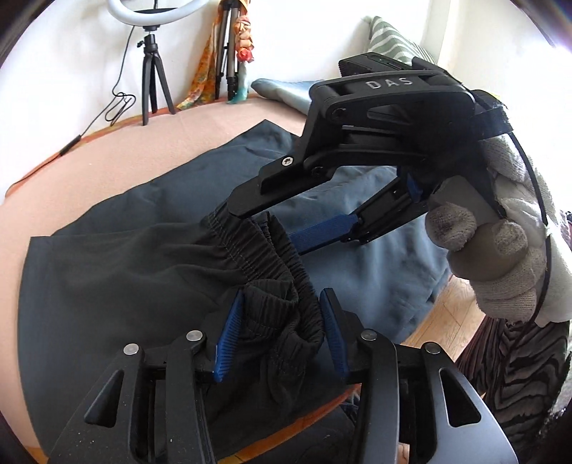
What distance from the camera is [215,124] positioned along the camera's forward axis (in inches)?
13.17

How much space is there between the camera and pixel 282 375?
0.098m

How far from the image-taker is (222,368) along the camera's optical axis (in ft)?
0.207

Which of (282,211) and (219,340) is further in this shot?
(282,211)

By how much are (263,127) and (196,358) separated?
26.0cm

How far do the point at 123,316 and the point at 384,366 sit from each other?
14.2 cm

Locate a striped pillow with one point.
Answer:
(393,43)

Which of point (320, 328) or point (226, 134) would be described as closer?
point (320, 328)

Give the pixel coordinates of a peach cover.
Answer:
(89, 178)

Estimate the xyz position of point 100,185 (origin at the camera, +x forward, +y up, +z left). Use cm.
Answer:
(20.5, 6.6, 23.4)

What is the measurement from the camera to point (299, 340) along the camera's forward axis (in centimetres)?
9.8

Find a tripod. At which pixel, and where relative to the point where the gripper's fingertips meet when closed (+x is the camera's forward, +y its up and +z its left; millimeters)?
[150, 71], offset (148, 361, 259)

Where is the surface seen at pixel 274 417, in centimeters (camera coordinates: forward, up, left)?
(8.5, -9.3, 0.4)

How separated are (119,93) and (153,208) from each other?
1.381 feet

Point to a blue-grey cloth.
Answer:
(384, 262)

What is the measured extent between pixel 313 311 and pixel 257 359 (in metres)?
0.040

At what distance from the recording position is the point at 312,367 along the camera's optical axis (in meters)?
0.103

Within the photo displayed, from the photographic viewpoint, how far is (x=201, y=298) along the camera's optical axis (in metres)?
0.121

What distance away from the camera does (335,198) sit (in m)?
0.195

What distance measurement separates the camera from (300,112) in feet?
1.354

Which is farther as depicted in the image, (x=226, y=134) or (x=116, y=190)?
(x=226, y=134)
